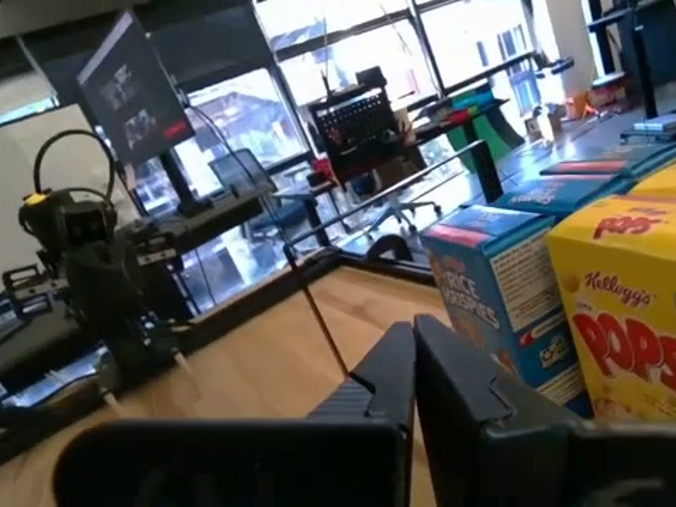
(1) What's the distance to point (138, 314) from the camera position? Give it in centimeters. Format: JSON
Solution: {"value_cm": 70.0}
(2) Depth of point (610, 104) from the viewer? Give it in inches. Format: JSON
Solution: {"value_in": 178.2}
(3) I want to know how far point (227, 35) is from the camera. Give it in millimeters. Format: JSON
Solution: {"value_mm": 3698}
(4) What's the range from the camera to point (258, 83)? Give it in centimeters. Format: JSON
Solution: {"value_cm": 375.7}
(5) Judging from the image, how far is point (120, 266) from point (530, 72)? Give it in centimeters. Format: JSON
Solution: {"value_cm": 508.6}
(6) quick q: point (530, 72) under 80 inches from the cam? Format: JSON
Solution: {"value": false}
